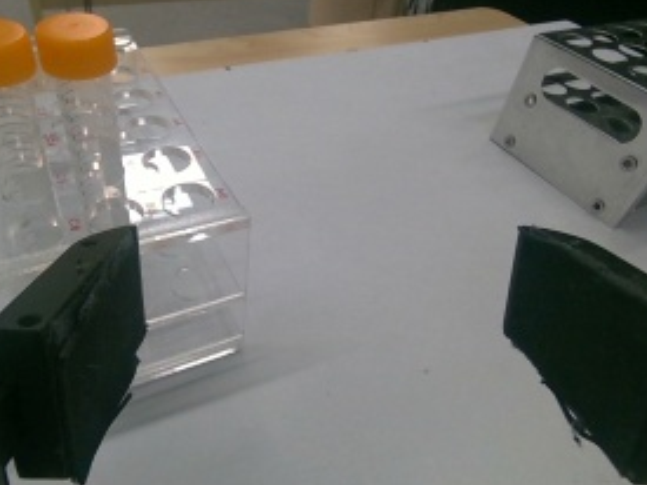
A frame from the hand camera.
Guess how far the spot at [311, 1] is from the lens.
93.5 inches.
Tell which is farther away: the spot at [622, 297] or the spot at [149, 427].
The spot at [149, 427].
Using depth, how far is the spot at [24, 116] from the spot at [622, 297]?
5.8 inches.
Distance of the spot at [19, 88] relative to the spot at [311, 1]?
97.9 inches.
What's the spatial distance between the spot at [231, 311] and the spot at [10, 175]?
3.5 inches.
